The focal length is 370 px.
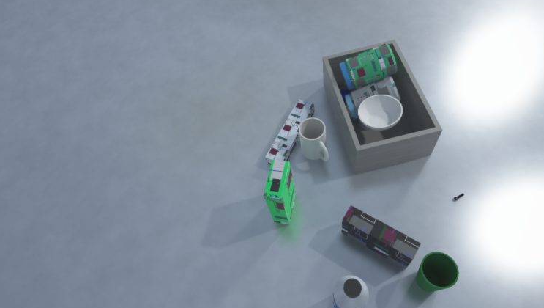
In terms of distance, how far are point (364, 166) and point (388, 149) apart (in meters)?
0.080

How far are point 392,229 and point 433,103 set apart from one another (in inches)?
16.79

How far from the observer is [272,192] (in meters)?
0.769

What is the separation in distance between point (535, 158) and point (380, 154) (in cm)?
38.8

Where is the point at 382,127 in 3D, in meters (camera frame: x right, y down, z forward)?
(0.259, -0.061, 0.861)

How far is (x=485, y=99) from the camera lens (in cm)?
99.6

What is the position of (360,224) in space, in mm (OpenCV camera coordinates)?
(189, 148, 787)

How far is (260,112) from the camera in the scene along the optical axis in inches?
42.55

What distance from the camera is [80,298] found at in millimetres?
891

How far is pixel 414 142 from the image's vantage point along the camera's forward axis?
862 millimetres

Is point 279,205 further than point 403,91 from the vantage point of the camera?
No

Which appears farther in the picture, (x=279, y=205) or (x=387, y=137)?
(x=387, y=137)

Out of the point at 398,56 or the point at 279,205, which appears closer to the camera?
the point at 279,205

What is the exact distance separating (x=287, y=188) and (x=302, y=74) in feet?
1.475

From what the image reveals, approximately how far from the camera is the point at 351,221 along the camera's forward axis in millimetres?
793

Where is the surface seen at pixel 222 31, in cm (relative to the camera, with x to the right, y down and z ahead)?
(-16.7, -41.7, 126.9)

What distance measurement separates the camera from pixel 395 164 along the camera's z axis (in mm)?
942

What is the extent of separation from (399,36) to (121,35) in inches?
37.54

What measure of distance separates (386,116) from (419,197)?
0.697ft

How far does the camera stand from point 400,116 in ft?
2.832

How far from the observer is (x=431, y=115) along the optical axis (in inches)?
33.79
